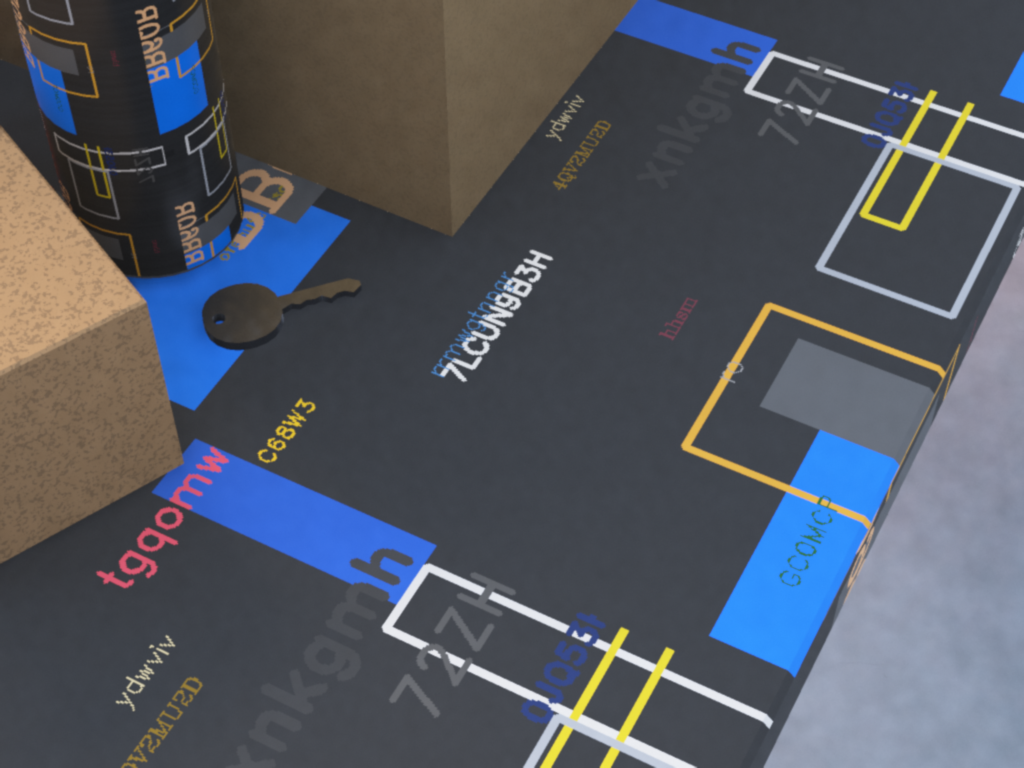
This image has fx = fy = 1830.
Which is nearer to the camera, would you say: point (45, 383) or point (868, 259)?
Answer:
point (45, 383)
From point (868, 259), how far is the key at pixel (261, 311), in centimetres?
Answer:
18.6 centimeters
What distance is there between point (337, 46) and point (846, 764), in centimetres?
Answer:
95.9 centimeters
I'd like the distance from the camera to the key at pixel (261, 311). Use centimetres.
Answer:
54.5 centimeters
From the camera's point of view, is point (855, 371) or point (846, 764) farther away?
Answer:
point (846, 764)
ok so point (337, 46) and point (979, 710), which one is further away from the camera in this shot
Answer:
point (979, 710)
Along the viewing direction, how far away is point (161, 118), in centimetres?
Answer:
50.7 centimeters
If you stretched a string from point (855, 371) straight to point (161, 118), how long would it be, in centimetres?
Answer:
21.1 centimeters
